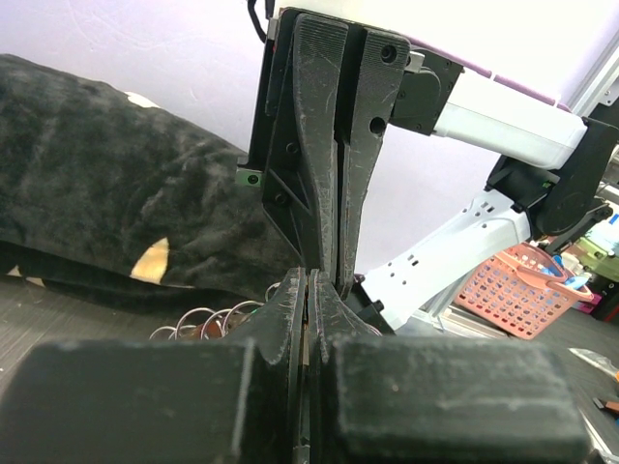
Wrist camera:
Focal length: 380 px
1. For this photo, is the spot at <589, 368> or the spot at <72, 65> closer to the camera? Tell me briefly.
The spot at <72, 65> is nearer.
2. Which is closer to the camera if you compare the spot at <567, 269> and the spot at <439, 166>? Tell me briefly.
It looks like the spot at <439, 166> is nearer.
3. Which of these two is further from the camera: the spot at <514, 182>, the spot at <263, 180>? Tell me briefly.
That would be the spot at <514, 182>.
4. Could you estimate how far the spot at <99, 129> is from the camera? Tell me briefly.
The spot at <99, 129> sits about 415 mm away.
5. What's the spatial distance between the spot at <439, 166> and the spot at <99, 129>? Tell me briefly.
560 mm
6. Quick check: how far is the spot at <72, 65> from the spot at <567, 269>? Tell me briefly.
approx 1144 mm
